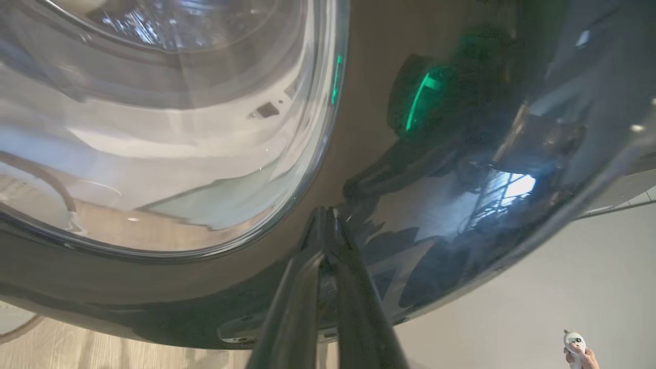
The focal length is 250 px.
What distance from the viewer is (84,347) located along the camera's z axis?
0.436 metres

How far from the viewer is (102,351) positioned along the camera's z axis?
46.2 cm

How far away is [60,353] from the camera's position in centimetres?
40.1
